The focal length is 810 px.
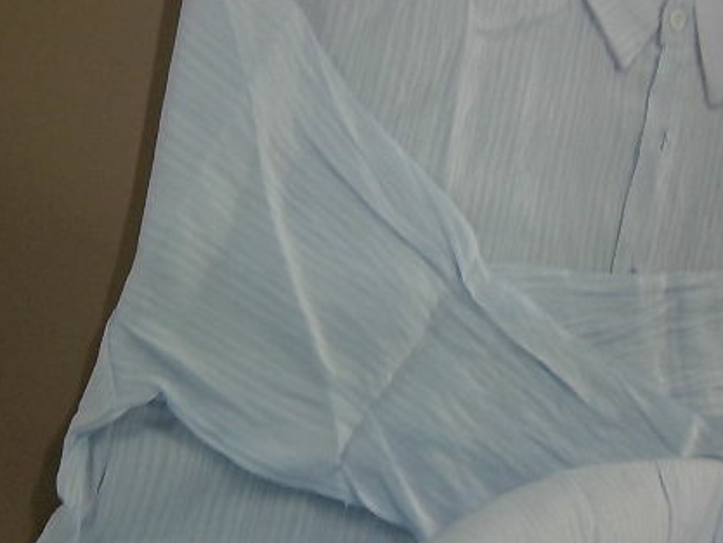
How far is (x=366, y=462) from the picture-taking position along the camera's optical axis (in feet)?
1.258

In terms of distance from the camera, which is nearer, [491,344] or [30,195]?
[30,195]

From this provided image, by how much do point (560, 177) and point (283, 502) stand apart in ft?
0.714

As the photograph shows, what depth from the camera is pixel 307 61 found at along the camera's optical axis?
380mm

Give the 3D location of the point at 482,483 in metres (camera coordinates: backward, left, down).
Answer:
(-0.404, -0.061, 0.106)

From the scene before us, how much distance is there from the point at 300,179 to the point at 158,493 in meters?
0.155

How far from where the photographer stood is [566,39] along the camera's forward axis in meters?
0.434

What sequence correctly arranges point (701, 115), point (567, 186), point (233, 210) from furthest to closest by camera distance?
point (701, 115)
point (567, 186)
point (233, 210)

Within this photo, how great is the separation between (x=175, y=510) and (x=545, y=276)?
218mm

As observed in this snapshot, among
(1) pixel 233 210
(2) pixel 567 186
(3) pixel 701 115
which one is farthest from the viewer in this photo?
(3) pixel 701 115

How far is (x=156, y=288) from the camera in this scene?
349mm

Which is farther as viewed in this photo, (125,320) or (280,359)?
(280,359)

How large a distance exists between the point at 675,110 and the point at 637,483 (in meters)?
0.231

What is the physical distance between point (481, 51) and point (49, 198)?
221mm

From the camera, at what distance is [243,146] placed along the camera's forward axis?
0.366 m

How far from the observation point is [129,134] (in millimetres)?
349

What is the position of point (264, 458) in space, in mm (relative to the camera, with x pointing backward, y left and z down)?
(-365, 44, 86)

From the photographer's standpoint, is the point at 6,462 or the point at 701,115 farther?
the point at 701,115

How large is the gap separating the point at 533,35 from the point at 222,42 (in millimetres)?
164

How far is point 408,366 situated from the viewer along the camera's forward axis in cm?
39.3

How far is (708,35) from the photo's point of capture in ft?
1.540

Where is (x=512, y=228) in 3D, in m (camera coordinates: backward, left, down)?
(-0.417, -0.077, -0.022)

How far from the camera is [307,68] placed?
0.380 metres
